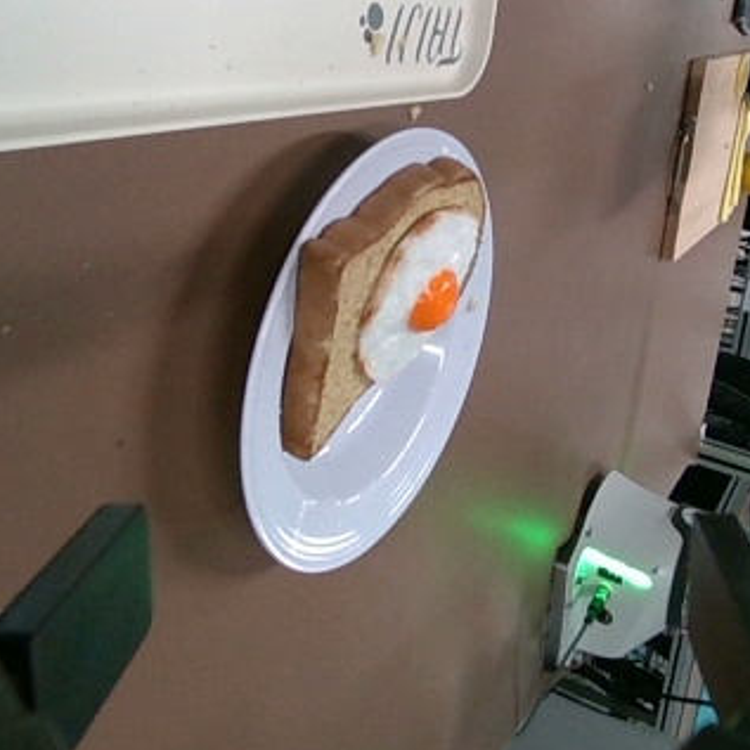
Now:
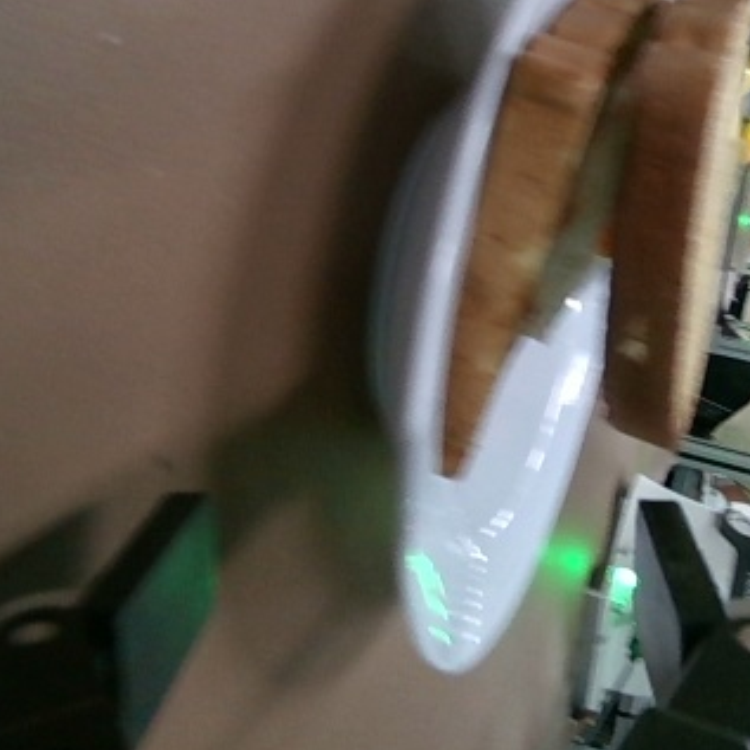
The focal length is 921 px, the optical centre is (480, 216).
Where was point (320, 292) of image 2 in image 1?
[216, 358]
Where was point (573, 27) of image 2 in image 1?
[369, 209]
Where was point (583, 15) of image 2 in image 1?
[381, 199]
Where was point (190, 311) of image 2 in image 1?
[129, 375]
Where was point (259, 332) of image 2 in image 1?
[173, 381]
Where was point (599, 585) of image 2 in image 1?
[566, 560]
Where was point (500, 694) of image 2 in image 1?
[428, 625]
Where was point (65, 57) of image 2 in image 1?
[61, 281]
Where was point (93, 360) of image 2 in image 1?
[77, 400]
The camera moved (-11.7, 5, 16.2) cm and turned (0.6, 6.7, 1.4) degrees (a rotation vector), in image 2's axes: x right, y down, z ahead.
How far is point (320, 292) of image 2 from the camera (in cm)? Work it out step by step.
Match in image 1: (216, 358)
Lens distortion: small
With the camera's turn undone = (216, 358) rotated by (-0.6, -6.7, -1.4) degrees = (98, 382)
Parallax in x = 98 - 320 = -222 px
Pixels from centre = 98 - 480 = -382 px
Depth = (focal length × move right - pixels from centre × move ahead) / parallax = (921 × (-11.7) - (-382) × 16.2) / (-222) = (-10775.7 - (-6188.4)) / (-222) = -4587.3 / (-222) = 20.7 cm
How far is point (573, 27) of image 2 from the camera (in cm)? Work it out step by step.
Match in image 1: (369, 209)
Lens distortion: small
With the camera's turn undone = (369, 209) rotated by (-0.6, -6.7, -1.4) degrees = (258, 223)
Parallax in x = 258 - 573 = -315 px
Pixels from centre = 258 - 480 = -222 px
Depth = (focal length × move right - pixels from centre × move ahead) / parallax = (921 × (-11.7) - (-222) × 16.2) / (-315) = (-10775.7 - (-3596.4)) / (-315) = -7179.3 / (-315) = 22.8 cm
